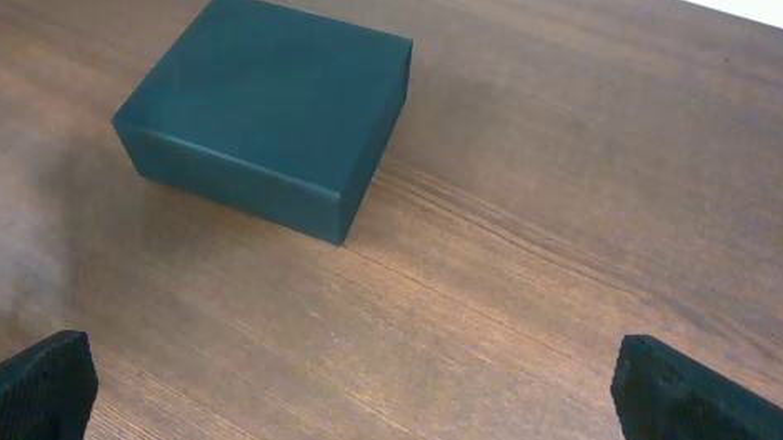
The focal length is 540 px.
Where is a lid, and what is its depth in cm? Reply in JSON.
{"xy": [275, 64], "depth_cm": 47.9}
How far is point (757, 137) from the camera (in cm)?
53.9
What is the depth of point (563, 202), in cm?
49.5
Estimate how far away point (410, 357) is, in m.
0.415
